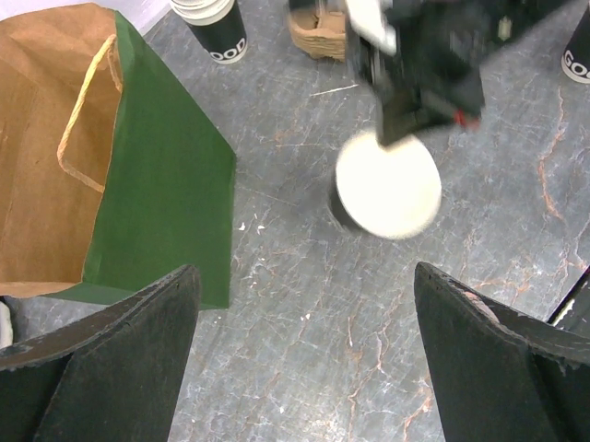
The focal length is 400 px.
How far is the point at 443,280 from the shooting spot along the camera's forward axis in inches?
4.64

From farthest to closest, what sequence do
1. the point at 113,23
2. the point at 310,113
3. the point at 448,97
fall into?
the point at 310,113, the point at 113,23, the point at 448,97

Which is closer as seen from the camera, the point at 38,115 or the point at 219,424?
the point at 38,115

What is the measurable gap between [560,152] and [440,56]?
36.4 cm

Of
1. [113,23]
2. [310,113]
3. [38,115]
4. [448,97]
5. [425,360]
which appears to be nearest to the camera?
[448,97]

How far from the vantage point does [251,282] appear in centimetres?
50.6

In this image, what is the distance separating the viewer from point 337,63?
0.572 metres

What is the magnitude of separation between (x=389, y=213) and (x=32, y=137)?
315mm

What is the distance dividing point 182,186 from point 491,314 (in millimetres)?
333

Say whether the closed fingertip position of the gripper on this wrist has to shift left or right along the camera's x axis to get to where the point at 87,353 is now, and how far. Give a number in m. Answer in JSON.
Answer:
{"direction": "left", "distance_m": 0.043}

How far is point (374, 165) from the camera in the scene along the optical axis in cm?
33.0

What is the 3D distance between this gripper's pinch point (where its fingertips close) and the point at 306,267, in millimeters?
353

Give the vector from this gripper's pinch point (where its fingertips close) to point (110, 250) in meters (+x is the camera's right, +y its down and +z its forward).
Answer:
(-0.127, 0.000, 0.121)

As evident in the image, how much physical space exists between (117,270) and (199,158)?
0.181 metres

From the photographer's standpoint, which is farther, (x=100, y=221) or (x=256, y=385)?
(x=256, y=385)

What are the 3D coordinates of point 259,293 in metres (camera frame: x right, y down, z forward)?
(-0.044, 0.090, 0.501)

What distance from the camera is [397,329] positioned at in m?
0.462

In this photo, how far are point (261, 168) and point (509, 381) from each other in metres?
0.490

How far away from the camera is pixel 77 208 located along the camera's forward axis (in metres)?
0.405

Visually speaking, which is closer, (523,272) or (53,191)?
(53,191)

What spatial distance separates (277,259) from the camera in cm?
50.9

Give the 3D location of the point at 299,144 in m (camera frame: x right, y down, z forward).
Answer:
(0.006, -0.105, 0.547)

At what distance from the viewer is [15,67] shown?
0.342 meters

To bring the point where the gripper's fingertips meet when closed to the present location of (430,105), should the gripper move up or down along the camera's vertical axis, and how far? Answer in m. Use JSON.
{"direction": "up", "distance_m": 0.096}

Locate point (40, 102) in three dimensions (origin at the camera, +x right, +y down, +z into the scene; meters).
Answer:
(-0.230, -0.107, 0.366)

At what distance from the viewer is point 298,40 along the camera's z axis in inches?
20.73

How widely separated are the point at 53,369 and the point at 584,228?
1.795 ft
